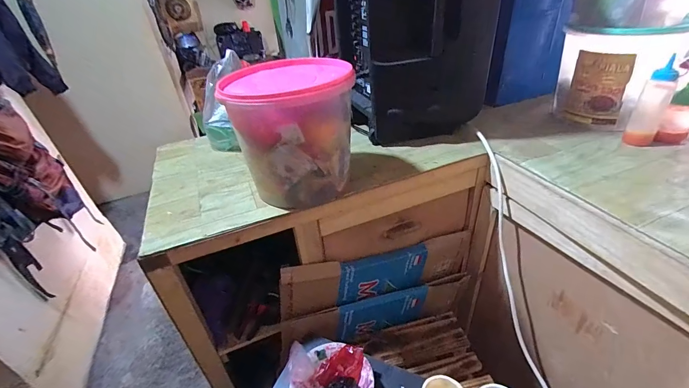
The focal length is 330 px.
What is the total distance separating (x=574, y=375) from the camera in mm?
759

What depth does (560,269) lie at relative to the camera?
73.3 cm

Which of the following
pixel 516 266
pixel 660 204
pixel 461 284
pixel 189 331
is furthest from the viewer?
pixel 461 284

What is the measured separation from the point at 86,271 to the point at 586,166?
2160mm

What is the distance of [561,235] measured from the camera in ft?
2.236

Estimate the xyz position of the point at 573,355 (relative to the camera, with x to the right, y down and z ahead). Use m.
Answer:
(0.522, 0.369, 0.751)

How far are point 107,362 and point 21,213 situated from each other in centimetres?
82.0

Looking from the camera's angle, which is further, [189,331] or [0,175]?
[0,175]

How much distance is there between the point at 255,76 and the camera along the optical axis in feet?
2.246

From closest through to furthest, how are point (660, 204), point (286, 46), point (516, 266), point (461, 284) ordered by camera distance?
point (660, 204)
point (516, 266)
point (461, 284)
point (286, 46)

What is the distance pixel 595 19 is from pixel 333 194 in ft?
2.413

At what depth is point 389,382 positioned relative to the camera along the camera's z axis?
66.1cm

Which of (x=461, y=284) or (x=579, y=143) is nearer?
(x=579, y=143)

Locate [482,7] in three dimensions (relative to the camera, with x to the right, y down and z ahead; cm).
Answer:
(30.7, -41.3, 73.2)

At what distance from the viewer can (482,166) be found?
0.829 meters

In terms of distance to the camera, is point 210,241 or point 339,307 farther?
point 339,307

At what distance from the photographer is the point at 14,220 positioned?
1351 millimetres

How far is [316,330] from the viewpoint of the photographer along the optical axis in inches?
31.78

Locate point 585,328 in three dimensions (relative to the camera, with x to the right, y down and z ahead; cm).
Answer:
(51.8, 29.0, 70.8)

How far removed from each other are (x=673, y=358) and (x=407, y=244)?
0.513 meters

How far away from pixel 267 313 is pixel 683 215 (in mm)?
860

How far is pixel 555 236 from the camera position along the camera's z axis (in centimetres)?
70.2

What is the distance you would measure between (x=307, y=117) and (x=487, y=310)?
29.83 inches
